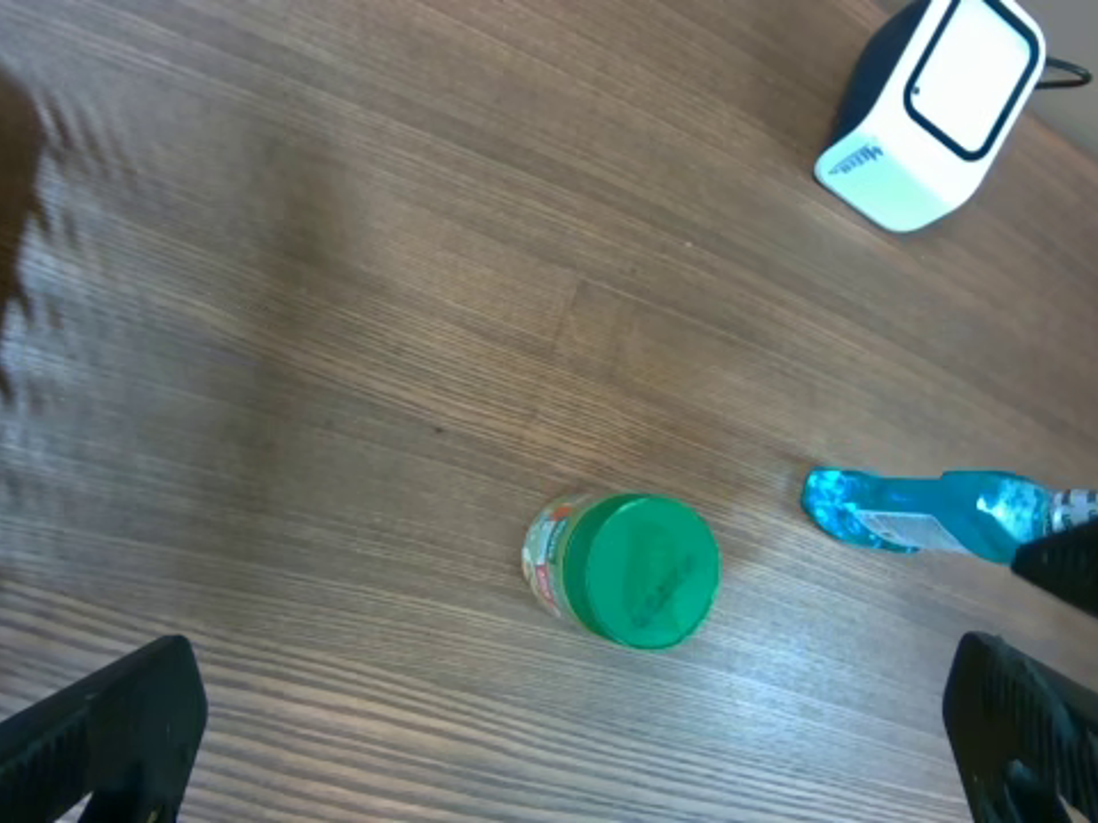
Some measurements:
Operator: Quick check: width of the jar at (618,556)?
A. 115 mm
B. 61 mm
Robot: B
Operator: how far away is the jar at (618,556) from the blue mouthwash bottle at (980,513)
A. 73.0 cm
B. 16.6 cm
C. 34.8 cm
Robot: B
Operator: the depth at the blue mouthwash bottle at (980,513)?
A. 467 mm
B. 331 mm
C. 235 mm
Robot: B
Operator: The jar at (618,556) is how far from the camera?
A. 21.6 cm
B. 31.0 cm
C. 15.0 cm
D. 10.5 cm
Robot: B
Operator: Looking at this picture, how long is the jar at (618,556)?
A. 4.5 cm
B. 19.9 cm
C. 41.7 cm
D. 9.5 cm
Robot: D
